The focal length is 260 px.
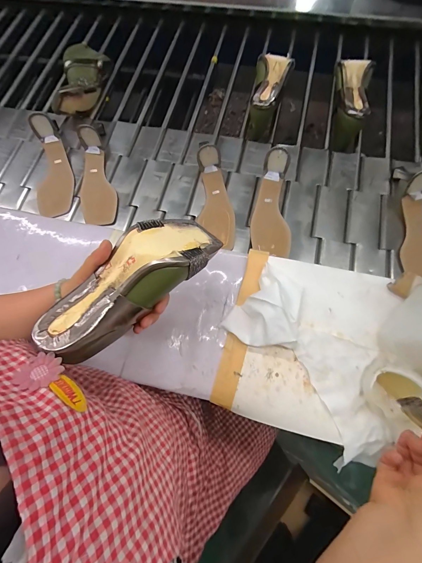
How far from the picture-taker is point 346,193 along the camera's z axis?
553mm

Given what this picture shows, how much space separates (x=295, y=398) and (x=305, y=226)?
32.6cm

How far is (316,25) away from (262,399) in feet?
3.149

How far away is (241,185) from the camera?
1.873 feet

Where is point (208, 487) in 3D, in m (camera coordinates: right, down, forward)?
(-0.005, 0.349, 0.434)

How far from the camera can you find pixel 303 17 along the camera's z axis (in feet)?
2.338

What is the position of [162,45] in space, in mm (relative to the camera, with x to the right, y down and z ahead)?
(-154, -751, 831)

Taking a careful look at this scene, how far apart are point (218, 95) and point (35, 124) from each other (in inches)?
23.91

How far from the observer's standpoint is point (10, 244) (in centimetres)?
48.7

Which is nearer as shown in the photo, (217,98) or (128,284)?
(128,284)

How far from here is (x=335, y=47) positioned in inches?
28.80

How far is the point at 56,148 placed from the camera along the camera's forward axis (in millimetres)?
605

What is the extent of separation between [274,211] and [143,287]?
0.348 m

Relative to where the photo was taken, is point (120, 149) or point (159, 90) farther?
point (159, 90)

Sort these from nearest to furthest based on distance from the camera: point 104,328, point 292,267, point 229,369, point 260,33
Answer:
point 104,328, point 229,369, point 292,267, point 260,33

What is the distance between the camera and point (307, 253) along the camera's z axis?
507mm

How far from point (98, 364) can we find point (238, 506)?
601 mm

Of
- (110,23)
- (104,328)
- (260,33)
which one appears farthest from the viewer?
(110,23)

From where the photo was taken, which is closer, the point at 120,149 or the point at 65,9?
the point at 120,149

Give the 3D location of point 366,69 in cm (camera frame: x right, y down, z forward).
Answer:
(34.6, -47.3, 58.5)

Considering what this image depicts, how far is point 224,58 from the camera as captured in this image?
0.822 m

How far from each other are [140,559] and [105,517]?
4.1 cm

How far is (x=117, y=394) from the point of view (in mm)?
313
